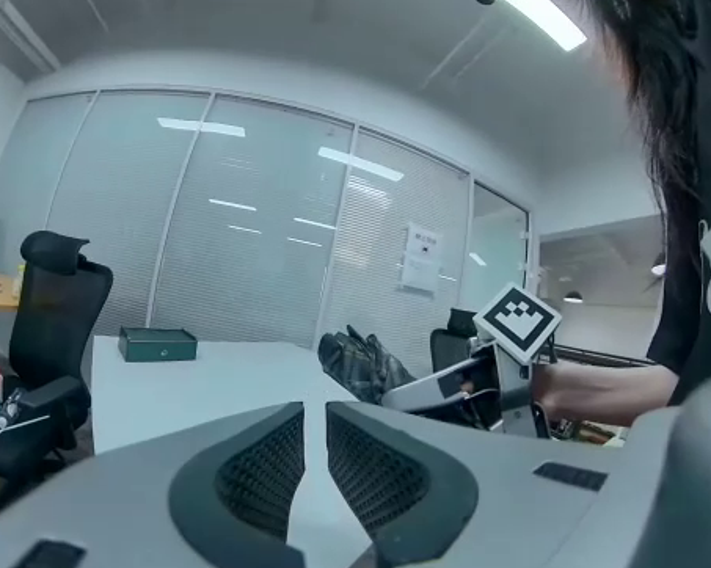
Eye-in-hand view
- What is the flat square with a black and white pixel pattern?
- A fiducial marker
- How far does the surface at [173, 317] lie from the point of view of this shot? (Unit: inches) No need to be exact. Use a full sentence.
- In this image, the depth of the surface at [173, 317] is roughly 46 inches.
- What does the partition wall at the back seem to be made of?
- It seems to be made of glass panels in metal frames.
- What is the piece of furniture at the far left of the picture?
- It is a black office chair with a headrest.
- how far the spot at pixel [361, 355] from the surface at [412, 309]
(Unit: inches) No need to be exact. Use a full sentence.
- The distance from the spot at pixel [361, 355] to the surface at [412, 309] is 60 inches.
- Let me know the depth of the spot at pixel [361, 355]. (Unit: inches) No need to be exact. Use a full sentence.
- Along the camera's viewing axis, the spot at pixel [361, 355] is 10 inches out.
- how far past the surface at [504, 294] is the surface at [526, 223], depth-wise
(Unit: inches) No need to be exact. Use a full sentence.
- Along the optical axis, the surface at [526, 223] is offset behind the surface at [504, 294] by 82 inches.
